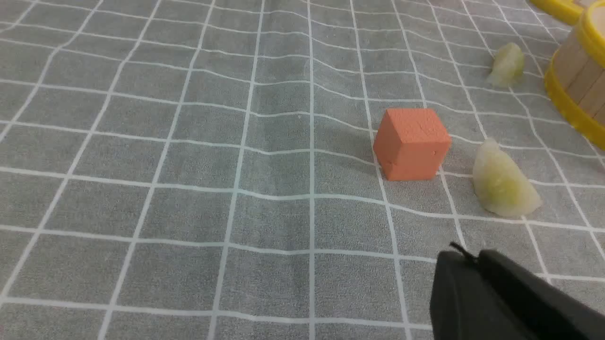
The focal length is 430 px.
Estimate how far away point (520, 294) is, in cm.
9.3
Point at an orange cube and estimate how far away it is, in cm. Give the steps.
Position in the image: (410, 150)
Edge pixels: (373, 144), (451, 144)
Size in pixels = 451 − 373 = 78 px
True size ≈ 5.2 cm
Distance from the camera = focal length × true size ÷ size in pixels = 430 × 5.2 ÷ 78 = 28.7 cm
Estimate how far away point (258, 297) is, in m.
0.212
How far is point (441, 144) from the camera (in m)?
0.271
